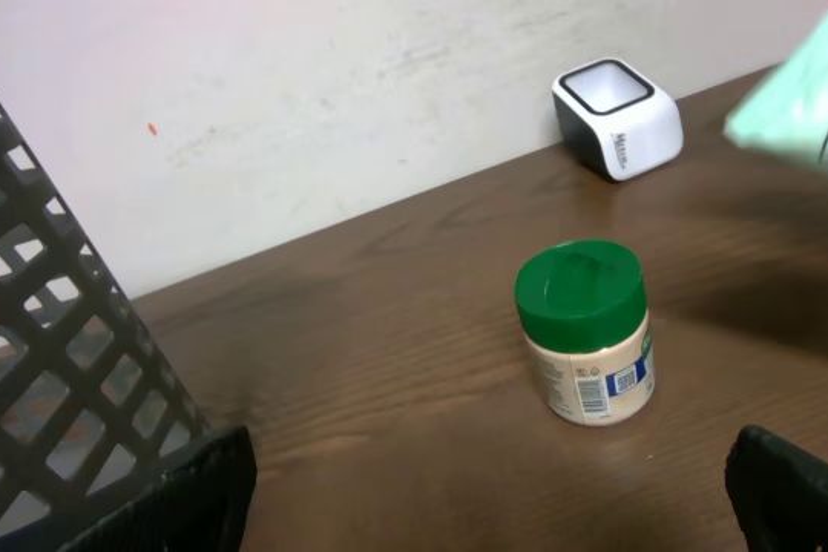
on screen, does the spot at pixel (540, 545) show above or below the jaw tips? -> Below
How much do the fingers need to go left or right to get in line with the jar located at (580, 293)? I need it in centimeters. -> Right 4.7cm
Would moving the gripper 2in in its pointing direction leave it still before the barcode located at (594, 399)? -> Yes
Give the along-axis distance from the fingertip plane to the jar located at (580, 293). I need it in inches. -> 5.8in
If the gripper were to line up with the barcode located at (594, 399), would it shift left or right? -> Right
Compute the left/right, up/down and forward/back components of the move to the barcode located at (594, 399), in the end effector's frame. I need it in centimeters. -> Right 5.7cm, then down 10.1cm, then forward 13.6cm
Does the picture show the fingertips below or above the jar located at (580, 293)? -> Below
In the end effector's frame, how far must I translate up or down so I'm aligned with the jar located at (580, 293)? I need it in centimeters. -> Down 4.3cm
